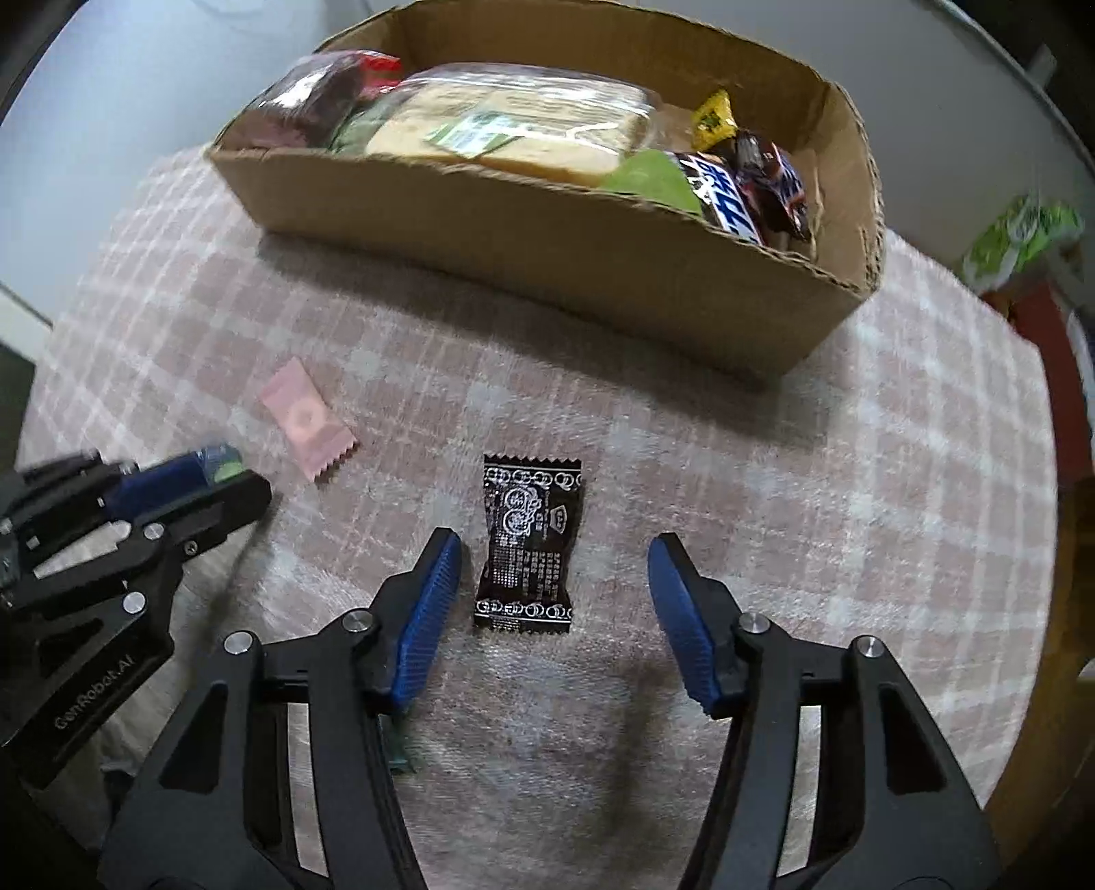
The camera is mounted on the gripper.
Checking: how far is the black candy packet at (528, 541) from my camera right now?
Roughly 115 millimetres.
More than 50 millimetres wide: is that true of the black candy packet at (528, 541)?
Nope.
